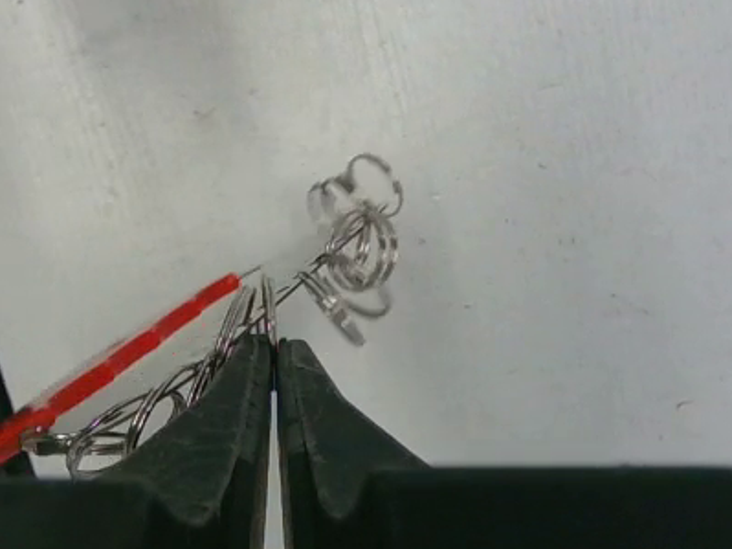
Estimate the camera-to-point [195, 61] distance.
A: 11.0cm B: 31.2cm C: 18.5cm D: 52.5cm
B

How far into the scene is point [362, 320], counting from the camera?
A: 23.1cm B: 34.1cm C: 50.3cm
B

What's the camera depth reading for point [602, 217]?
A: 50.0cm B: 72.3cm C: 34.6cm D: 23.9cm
C

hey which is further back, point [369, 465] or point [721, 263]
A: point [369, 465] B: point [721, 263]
B

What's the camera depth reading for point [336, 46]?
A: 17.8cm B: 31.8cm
B

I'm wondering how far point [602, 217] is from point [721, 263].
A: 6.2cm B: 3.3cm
A

